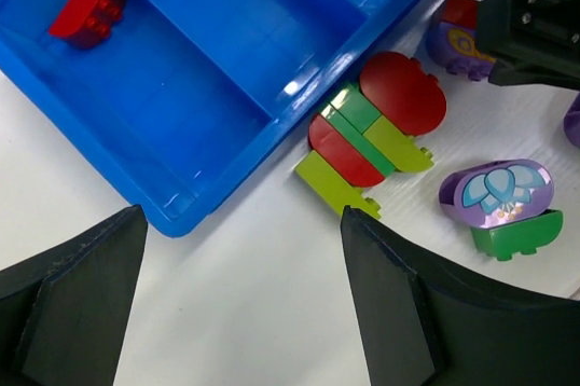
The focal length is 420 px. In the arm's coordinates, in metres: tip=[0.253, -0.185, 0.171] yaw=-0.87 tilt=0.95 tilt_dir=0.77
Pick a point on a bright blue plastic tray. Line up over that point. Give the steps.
Bright blue plastic tray: at (258, 2)
Going straight down, the gripper lands at: (274, 204)
Gap right in the image ≈ -0.009 m
Gap up in the image ≈ 0.150 m
Image right, in the arm's axes = (cos(yaw), sin(yaw)) = (cos(-0.87), sin(-0.87)) = (0.645, -0.764)
Image up, in the arm's axes = (-sin(yaw), cos(yaw)) = (0.764, 0.645)
Move = gap right * image right + gap up * image up = -0.009 * (0.645, -0.764) + 0.150 * (0.764, 0.645) = (0.109, 0.104) m
New position = tip + move = (0.253, -0.185) + (0.109, 0.104) = (0.362, -0.081) m
Distance to move = sqrt(0.109^2 + 0.104^2) = 0.151 m
Lined up to begin with (within 0.02 m)? 0.151 >= 0.02, so no
